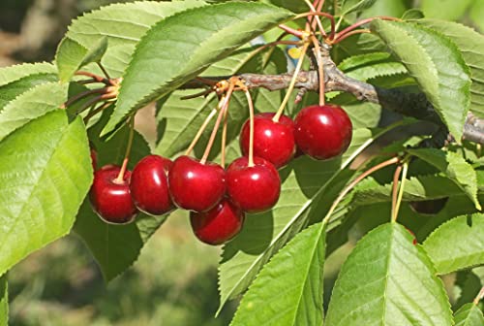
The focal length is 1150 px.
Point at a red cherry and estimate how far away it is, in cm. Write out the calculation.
Location: (151, 185)
Opposite edges: (150, 155), (153, 214)
Size in pixels = sqrt((153 - 150)^2 + (214 - 155)^2) = 59 px
Actual size: about 2.3 cm
Depth = focal length * actual size / size in pixels = 1150 * 2.3 / 59 = 44.8 cm
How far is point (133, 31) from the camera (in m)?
0.497
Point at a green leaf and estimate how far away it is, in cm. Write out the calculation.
Location: (283, 216)
Opposite edges: (219, 309), (389, 127)
Size in pixels = sqrt((389 - 219)^2 + (309 - 127)^2) = 249 px
Actual size: about 11.3 cm
Depth = focal length * actual size / size in pixels = 1150 * 11.3 / 249 = 52.2 cm
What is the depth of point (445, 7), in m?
0.602
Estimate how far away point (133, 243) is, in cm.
54.9
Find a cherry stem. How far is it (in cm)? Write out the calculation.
Location: (291, 83)
Opposite edges: (276, 121), (308, 43)
Size in pixels = sqrt((308 - 276)^2 + (121 - 43)^2) = 84 px
Actual size: about 3.4 cm
Depth = focal length * actual size / size in pixels = 1150 * 3.4 / 84 = 46.5 cm
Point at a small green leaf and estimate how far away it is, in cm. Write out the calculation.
Location: (432, 68)
Opposite edges: (394, 21), (467, 114)
Size in pixels = sqrt((467 - 394)^2 + (114 - 21)^2) = 118 px
Actual size: about 4.4 cm
Depth = focal length * actual size / size in pixels = 1150 * 4.4 / 118 = 42.9 cm
